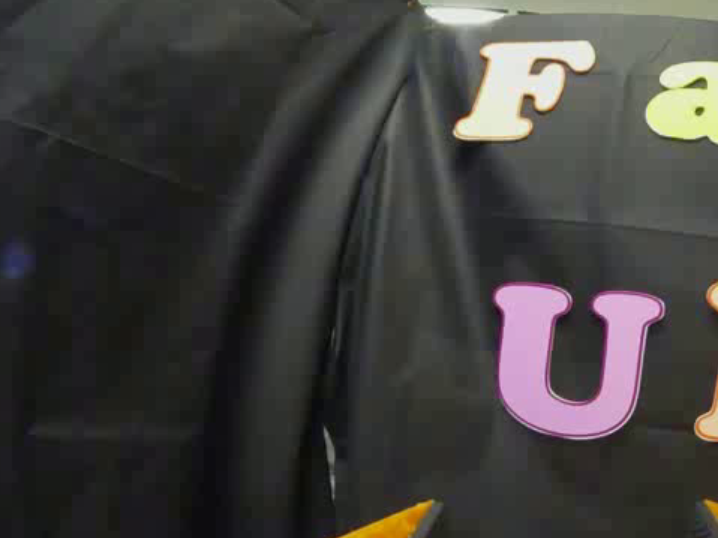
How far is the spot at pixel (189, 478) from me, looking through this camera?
Looking through the camera, the spot at pixel (189, 478) is about 62.8 centimeters away.
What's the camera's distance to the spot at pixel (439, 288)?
The spot at pixel (439, 288) sits 88.3 centimeters from the camera.
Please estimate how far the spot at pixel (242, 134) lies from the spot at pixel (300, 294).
The estimated distance from the spot at pixel (300, 294) to the spot at pixel (242, 134) is 31.8 centimeters.
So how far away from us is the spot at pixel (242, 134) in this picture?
In this image, the depth of the spot at pixel (242, 134) is roughly 71.6 centimeters.
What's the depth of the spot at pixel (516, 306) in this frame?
The spot at pixel (516, 306) is at a depth of 80.2 centimeters.
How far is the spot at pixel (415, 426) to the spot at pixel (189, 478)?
The segment joining the spot at pixel (415, 426) and the spot at pixel (189, 478) has a length of 41.5 centimeters.
